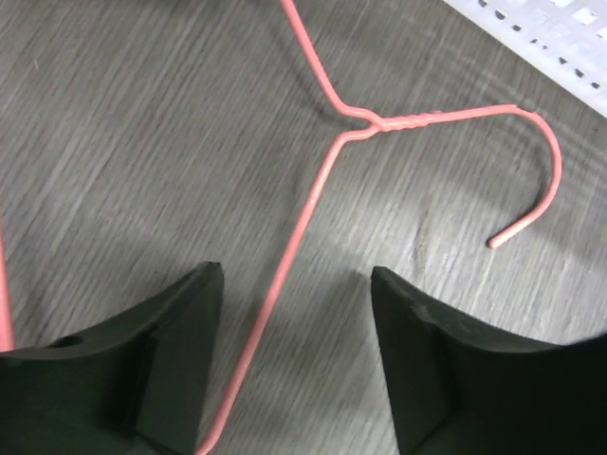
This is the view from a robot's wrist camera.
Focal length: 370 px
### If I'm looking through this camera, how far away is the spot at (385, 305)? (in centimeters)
12.5 cm

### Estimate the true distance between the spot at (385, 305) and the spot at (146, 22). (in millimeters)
154 mm

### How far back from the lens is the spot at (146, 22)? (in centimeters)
16.0 cm

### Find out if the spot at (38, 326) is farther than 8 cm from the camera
yes

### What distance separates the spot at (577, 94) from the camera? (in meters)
0.173 m

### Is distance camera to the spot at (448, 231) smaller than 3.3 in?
no

